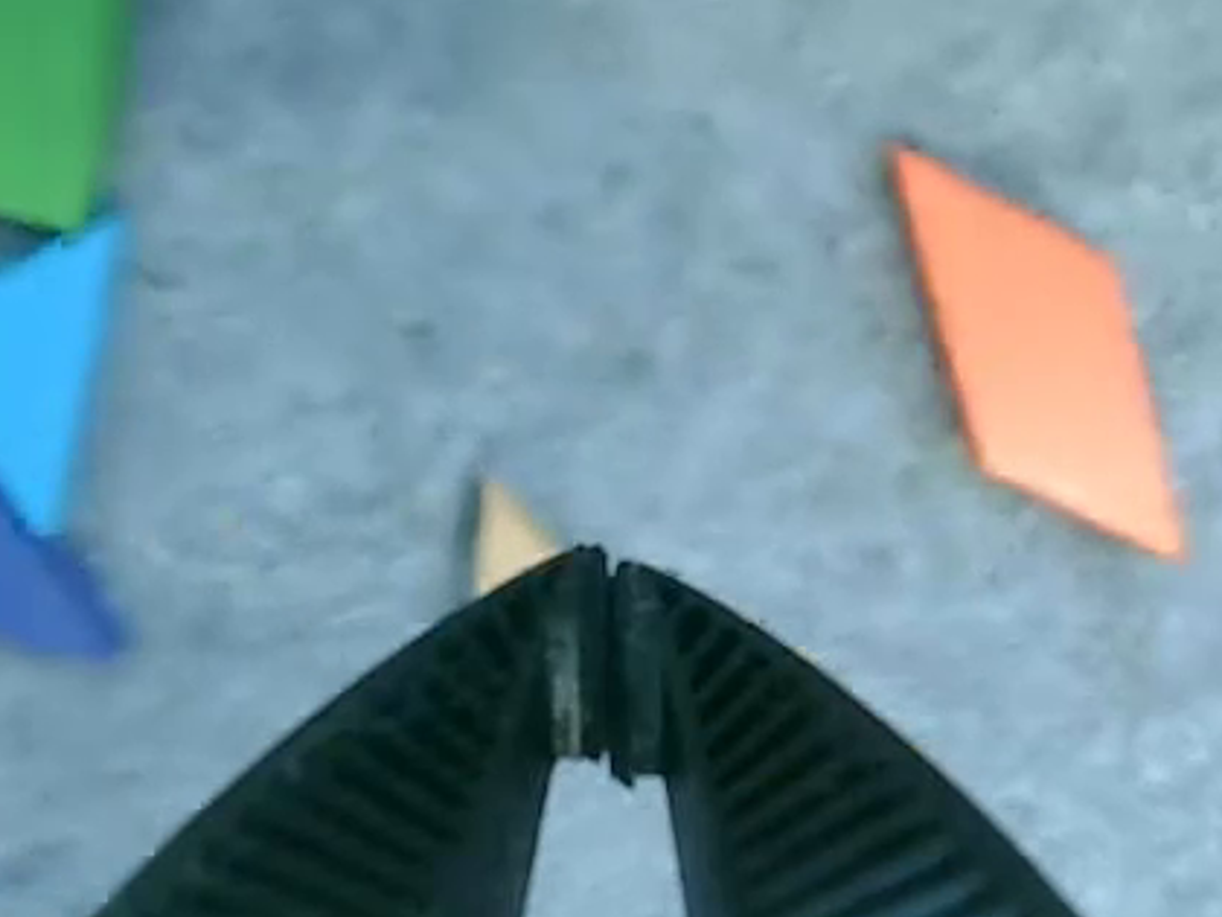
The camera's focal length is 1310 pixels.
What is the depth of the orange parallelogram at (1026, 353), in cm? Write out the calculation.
Physical size ≈ 2.7 cm
Endpoints: (943, 377), (1134, 324)
Size in the image = √((1134 - 943)² + (377 - 324)²) = 198 px
Depth = focal length · physical size / size in the image = 1310 · 2.7 / 198 = 17.9 cm
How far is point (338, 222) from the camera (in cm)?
17.9
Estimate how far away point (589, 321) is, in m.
0.185
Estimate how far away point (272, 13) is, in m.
0.170
